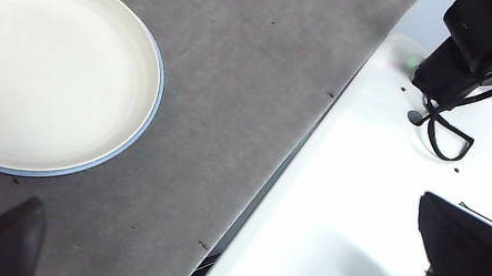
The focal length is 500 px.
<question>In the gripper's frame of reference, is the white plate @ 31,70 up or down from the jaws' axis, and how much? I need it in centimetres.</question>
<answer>Go 7.2 centimetres down.</answer>
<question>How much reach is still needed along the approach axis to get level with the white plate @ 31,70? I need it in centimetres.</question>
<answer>That'd be 32.4 centimetres.</answer>
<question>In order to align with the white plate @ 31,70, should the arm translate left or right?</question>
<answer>From what I can see, left.</answer>
